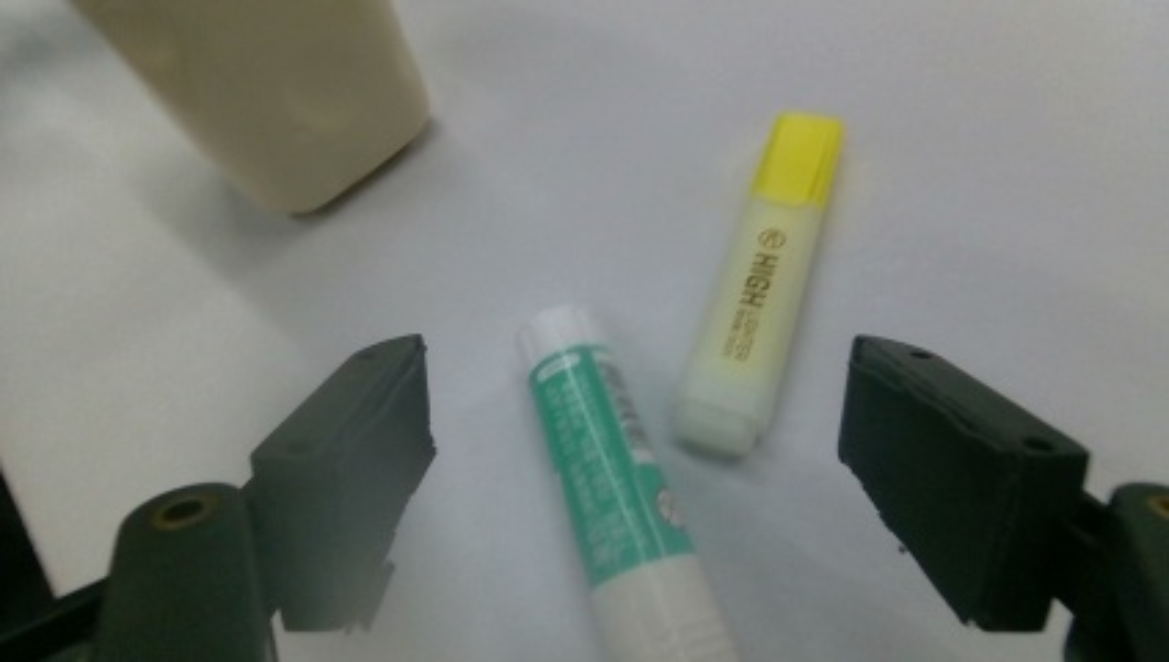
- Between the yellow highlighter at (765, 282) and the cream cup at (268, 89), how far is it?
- around 16.3 cm
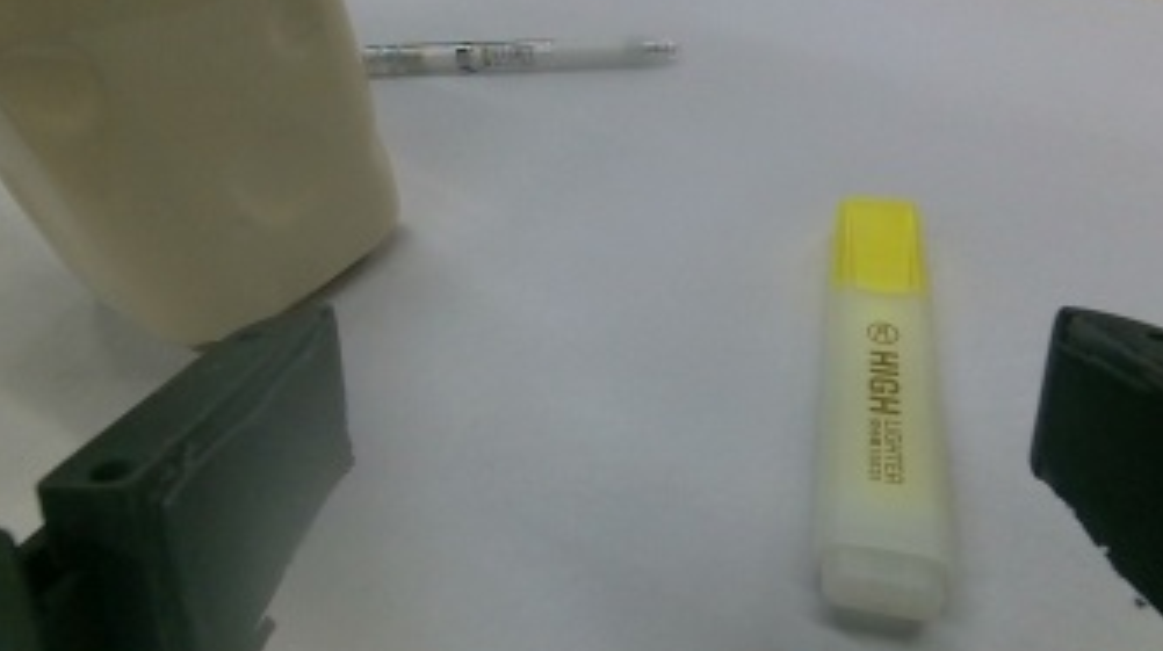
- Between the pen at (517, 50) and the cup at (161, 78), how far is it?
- around 17.8 cm
